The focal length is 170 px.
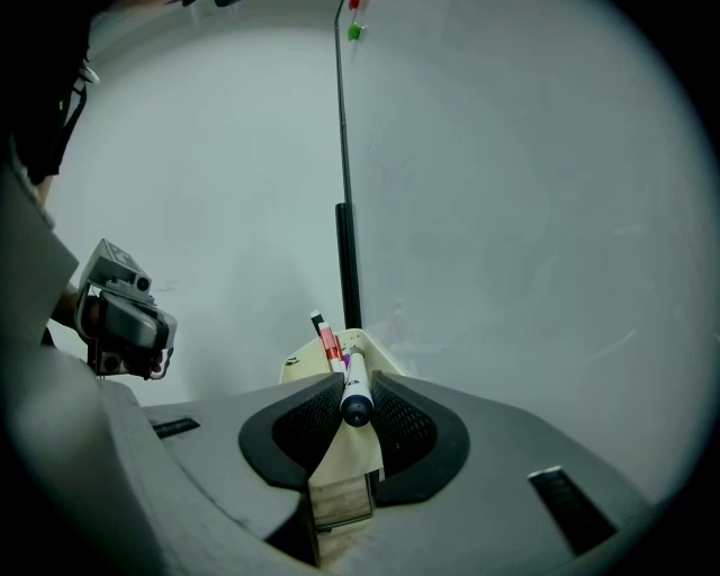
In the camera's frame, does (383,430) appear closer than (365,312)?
Yes

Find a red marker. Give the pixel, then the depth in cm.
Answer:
(330, 344), 17.6 cm

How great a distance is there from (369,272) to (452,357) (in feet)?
0.368

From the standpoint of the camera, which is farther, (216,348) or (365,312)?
(216,348)

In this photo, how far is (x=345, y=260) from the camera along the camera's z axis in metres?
0.221

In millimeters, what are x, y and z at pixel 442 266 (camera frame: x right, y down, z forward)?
(38, -9, 74)

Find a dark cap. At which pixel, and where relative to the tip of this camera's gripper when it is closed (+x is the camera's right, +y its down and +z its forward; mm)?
[357,414], offset (5, 21, -23)

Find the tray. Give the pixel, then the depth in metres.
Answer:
(296, 366), 0.191 metres

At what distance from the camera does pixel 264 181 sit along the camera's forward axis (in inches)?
21.45

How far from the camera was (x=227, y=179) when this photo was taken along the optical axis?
493 mm

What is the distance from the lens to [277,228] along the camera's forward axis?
58.3 cm

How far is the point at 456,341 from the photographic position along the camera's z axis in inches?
2.75

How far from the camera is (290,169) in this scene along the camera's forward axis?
0.570m

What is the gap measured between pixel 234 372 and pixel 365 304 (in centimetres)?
73.4

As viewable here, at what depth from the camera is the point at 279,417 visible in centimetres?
5.0

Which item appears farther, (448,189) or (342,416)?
(342,416)

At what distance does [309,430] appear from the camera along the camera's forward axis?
6.4 centimetres

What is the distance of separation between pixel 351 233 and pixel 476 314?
6.94 inches

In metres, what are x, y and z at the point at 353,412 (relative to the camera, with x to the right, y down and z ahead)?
(-0.004, 0.072, 0.084)

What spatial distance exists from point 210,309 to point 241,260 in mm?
228
